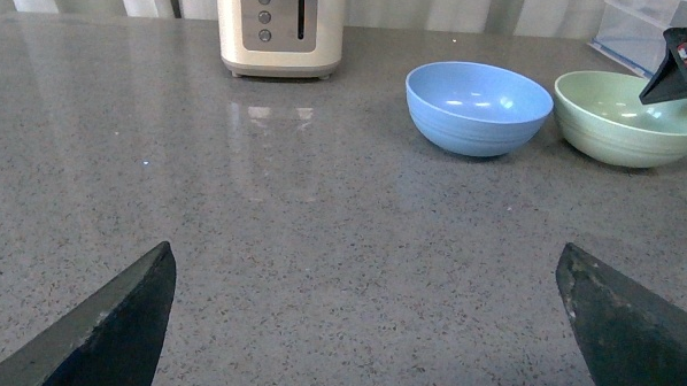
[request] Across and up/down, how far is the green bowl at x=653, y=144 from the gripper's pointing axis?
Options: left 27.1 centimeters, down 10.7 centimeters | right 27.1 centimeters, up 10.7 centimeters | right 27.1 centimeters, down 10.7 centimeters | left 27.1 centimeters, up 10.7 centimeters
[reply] right 27.1 centimeters, down 10.7 centimeters
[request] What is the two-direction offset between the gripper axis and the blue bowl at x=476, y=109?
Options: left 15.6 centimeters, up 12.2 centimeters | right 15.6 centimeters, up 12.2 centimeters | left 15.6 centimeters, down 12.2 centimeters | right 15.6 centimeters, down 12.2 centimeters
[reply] right 15.6 centimeters, down 12.2 centimeters
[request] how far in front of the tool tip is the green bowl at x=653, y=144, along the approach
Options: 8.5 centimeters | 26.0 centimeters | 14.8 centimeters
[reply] 26.0 centimeters
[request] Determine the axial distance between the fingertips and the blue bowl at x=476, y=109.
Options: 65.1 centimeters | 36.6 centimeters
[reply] 36.6 centimeters
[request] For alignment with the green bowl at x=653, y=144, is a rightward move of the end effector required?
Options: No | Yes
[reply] Yes
